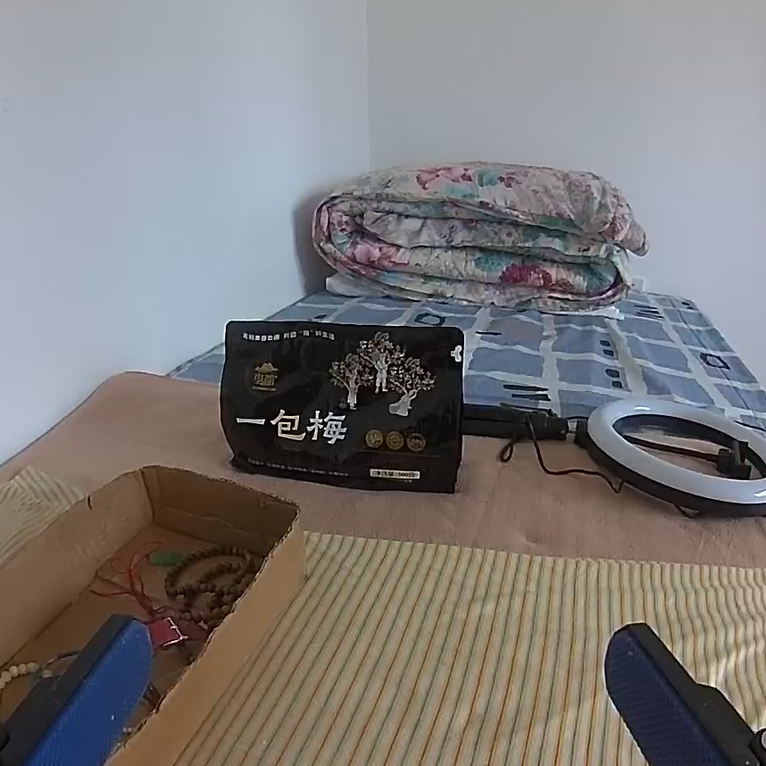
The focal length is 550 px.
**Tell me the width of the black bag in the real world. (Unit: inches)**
6 inches

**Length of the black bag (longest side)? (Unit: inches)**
9 inches

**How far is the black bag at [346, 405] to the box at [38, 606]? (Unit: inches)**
13 inches

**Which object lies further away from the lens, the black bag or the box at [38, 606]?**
the black bag

